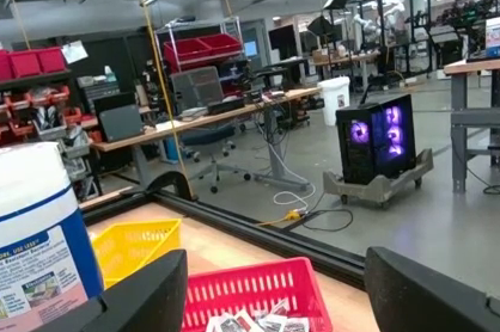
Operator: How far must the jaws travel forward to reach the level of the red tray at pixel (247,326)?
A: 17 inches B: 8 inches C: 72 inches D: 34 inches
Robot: B
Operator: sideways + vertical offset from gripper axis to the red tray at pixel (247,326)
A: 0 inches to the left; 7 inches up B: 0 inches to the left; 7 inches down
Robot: B
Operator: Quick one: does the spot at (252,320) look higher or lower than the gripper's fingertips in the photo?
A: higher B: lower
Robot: B
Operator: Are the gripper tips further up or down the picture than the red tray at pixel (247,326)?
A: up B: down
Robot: A
